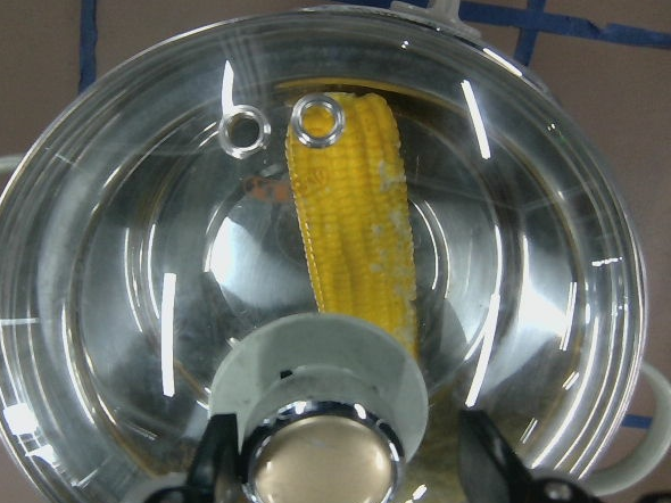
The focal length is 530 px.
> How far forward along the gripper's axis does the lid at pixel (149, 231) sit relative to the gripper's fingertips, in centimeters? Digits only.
8
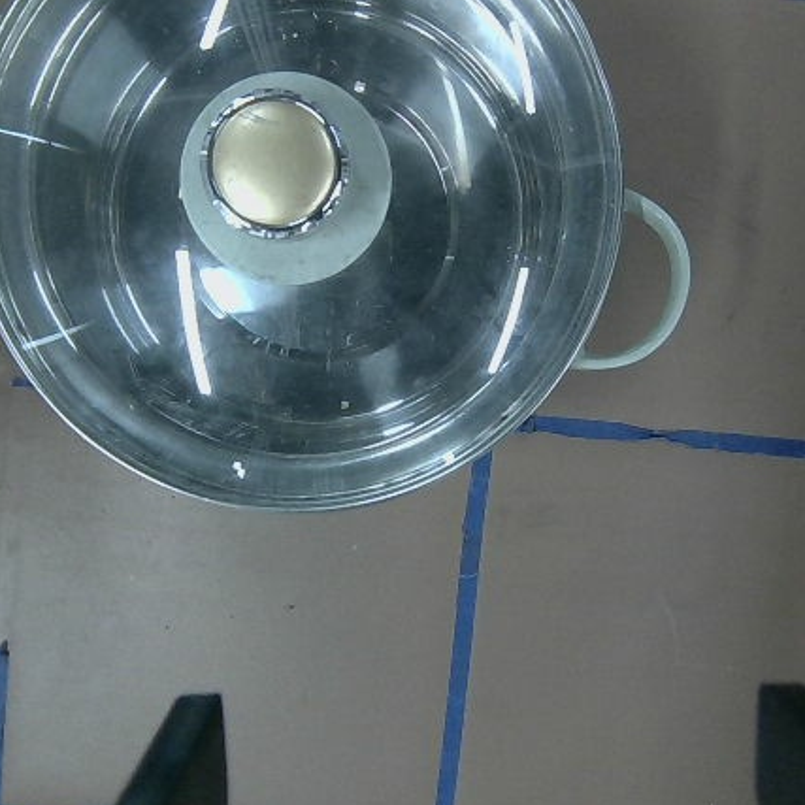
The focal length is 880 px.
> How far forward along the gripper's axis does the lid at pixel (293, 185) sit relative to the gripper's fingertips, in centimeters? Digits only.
11
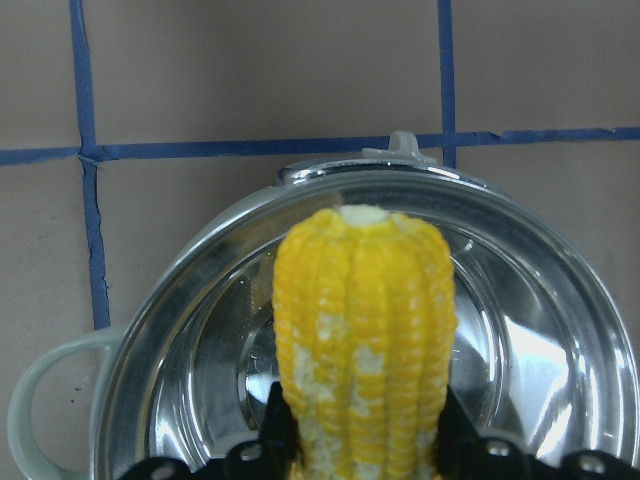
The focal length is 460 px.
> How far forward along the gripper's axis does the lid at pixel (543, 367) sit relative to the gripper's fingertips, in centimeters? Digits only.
8
